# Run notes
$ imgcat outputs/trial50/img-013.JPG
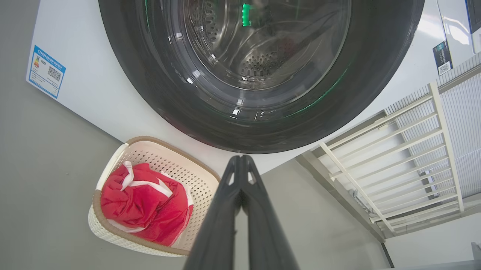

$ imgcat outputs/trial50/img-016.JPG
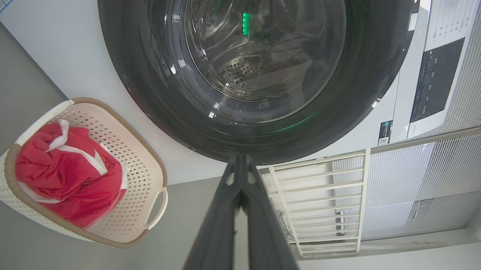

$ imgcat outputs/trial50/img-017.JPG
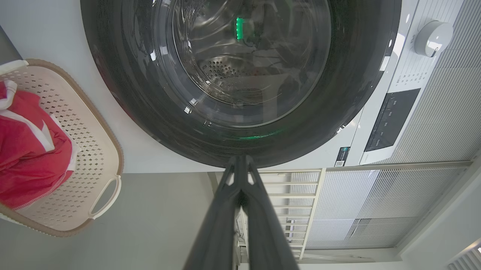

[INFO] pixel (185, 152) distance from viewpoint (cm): 41
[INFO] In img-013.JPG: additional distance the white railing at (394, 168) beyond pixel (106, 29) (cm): 126
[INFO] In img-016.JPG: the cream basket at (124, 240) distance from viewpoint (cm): 38
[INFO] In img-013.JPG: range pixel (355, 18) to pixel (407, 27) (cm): 7
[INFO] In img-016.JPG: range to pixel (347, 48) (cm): 30
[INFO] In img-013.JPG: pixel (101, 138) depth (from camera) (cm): 50
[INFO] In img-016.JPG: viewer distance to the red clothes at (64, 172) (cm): 33
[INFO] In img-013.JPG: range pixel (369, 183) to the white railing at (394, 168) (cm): 25
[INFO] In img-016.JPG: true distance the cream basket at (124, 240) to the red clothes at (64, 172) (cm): 18
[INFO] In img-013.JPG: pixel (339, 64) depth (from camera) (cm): 32
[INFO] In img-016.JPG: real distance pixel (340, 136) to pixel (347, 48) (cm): 17
